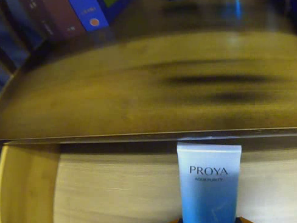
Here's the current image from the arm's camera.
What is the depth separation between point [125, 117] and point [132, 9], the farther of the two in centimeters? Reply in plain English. Point [132, 9] is 13.4 cm farther back.
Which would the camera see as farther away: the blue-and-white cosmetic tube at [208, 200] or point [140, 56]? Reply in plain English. The more distant is point [140, 56].
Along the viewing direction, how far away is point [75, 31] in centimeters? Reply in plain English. Roughly 27.1 cm.
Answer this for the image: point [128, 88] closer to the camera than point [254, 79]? no
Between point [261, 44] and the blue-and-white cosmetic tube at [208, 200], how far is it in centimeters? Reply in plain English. Close to 15.7 cm.
